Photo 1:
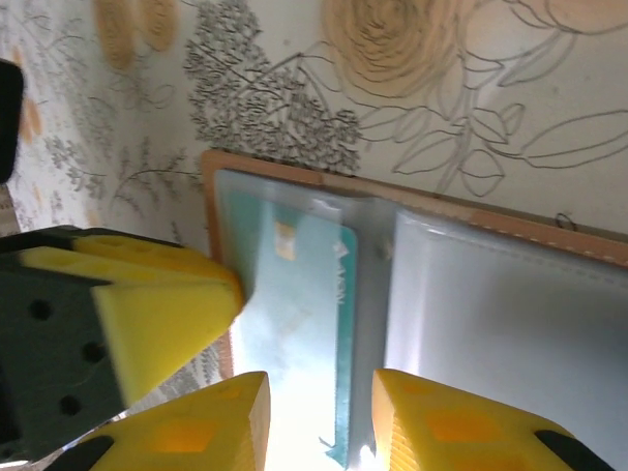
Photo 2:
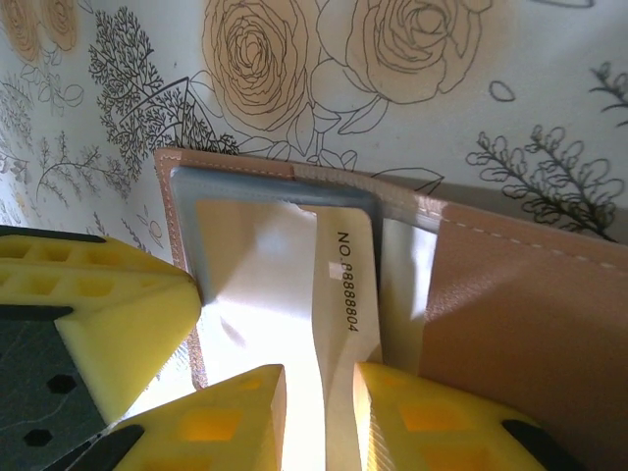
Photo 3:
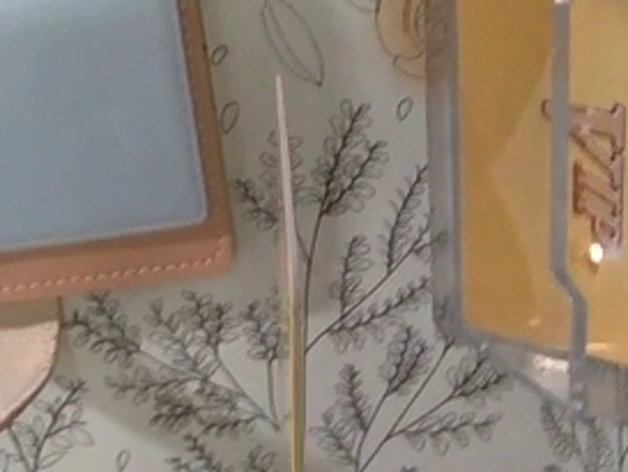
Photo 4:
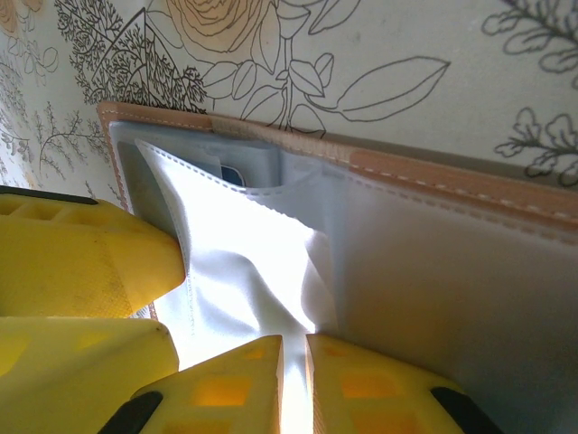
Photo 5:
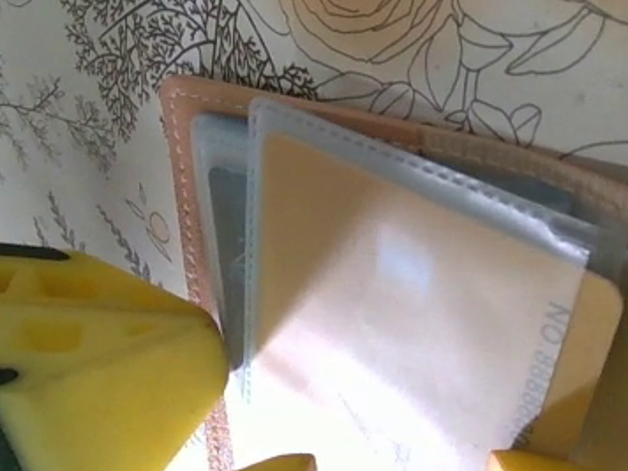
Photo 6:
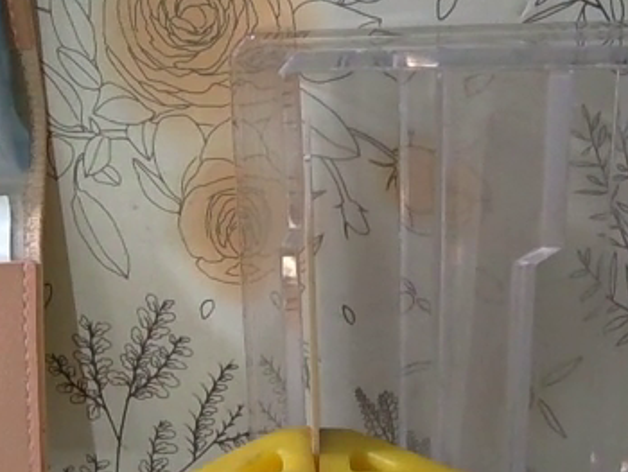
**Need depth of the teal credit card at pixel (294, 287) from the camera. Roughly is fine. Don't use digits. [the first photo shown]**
twelve centimetres

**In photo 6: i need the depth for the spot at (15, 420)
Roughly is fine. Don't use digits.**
fifteen centimetres

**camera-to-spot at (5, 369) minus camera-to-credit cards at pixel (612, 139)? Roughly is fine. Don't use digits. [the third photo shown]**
three centimetres

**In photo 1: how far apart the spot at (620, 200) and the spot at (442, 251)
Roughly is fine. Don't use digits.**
four centimetres

